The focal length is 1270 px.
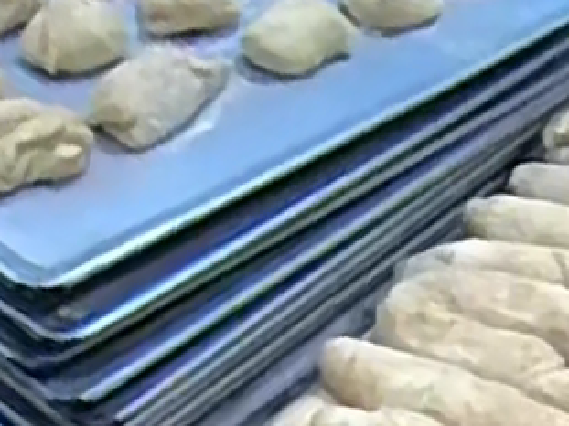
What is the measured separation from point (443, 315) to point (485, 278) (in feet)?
0.129

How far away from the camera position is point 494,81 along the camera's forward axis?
0.645 m

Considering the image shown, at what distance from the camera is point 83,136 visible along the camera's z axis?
53.5 cm

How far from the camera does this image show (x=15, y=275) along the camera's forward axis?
468 mm

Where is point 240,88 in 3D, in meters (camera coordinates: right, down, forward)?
(-0.021, -0.061, 0.616)

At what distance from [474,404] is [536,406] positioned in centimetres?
2.8

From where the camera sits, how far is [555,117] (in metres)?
0.728

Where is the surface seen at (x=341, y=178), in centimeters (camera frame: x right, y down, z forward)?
(2.6, -1.6, 58.0)

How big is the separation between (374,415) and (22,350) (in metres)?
0.149

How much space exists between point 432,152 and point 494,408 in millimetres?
147

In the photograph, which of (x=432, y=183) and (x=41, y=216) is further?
(x=432, y=183)

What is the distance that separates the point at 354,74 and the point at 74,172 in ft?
0.560

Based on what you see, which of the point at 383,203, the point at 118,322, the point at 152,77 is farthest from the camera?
the point at 383,203

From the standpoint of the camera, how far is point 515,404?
553 mm

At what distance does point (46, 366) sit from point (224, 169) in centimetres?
11.6

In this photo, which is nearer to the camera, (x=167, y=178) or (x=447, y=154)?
(x=167, y=178)

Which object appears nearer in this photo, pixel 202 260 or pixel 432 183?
pixel 202 260

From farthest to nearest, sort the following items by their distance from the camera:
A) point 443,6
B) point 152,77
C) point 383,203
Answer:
1. point 443,6
2. point 383,203
3. point 152,77

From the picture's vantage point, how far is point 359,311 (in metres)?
0.648

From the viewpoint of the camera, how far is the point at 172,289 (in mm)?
522

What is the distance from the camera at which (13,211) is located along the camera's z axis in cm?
50.7

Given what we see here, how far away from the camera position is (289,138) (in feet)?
1.876

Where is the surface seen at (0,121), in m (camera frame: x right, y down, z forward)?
(-0.116, -0.038, 0.514)
